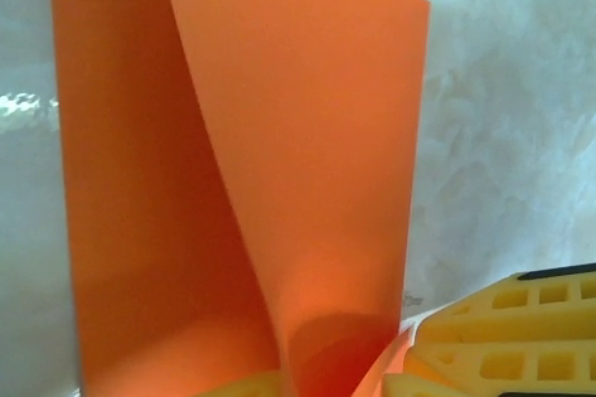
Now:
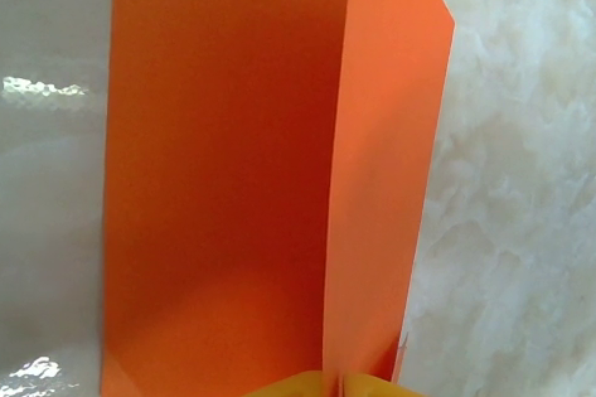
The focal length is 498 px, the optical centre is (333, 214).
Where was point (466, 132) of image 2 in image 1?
[465, 68]
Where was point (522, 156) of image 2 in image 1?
[521, 95]
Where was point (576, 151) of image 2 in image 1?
[572, 91]
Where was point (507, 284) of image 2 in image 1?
[516, 230]
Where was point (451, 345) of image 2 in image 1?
hidden
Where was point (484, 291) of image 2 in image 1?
[494, 238]
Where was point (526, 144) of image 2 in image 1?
[523, 82]
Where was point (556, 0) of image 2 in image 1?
out of view
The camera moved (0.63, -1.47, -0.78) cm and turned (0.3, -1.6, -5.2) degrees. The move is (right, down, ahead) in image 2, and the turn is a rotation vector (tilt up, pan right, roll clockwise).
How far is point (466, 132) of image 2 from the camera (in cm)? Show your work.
Match in image 1: (465, 68)
Lens distortion: small
With the camera's turn undone = (465, 68) rotated by (-0.3, 1.6, 5.2) degrees = (492, 83)
Shift in y = 83 − 132 = -49 px
Pixels from centre = 83 − 214 = -131 px
Depth = (focal length × move down − pixels from centre × move ahead) ÷ shift = (498 × (-1.47) − (-131) × (-0.78)) ÷ (-49) = (-732.06 − 102.18) ÷ (-49) = -834.24 ÷ (-49) = 17.0 cm
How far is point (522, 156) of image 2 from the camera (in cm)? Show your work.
Match in image 1: (521, 95)
Lens distortion: small
With the camera's turn undone = (521, 95) rotated by (-0.3, 1.6, 5.2) degrees = (547, 115)
Shift in y = 115 − 156 = -41 px
Pixels from centre = 115 − 214 = -99 px
Depth = (focal length × move down − pixels from centre × move ahead) ÷ shift = (498 × (-1.47) − (-99) × (-0.78)) ÷ (-41) = (-732.06 − 77.22) ÷ (-41) = -809.28 ÷ (-41) = 19.7 cm
